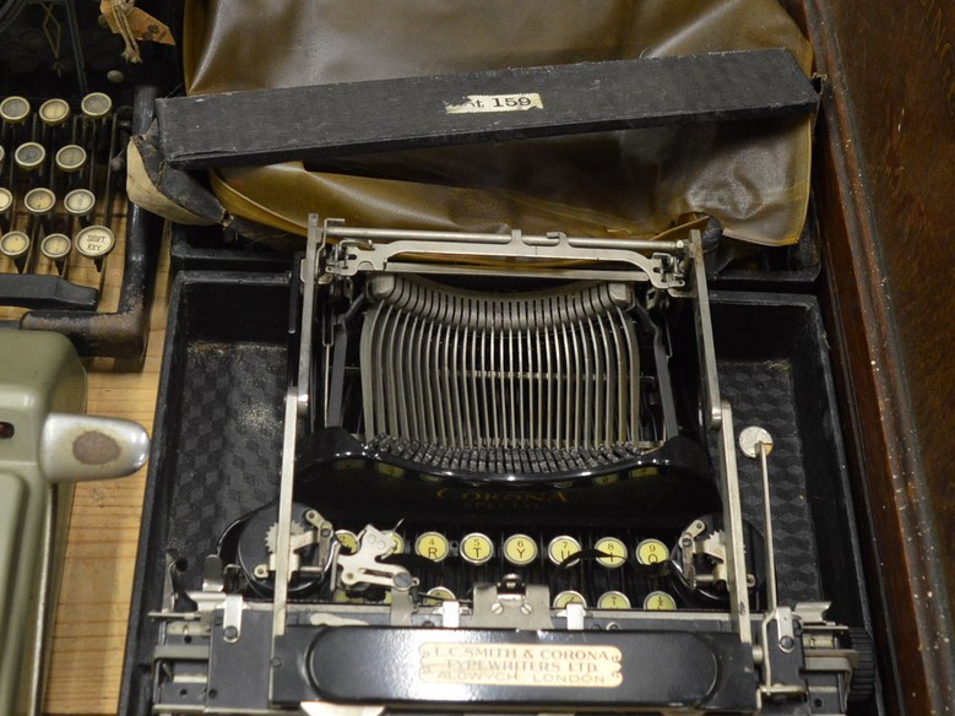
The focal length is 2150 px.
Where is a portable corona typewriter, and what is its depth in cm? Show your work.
Location: (504, 525)
Edge pixels: (175, 556), (808, 543)
Size in pixels = √((808 - 175)² + (556 - 543)²) = 633 px
Actual size ≈ 25.1 cm
Depth = focal length × actual size / size in pixels = 2150 × 25.1 / 633 = 85.3 cm
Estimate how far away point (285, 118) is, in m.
0.928
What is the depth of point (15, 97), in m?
0.977
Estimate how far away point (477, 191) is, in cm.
95.7
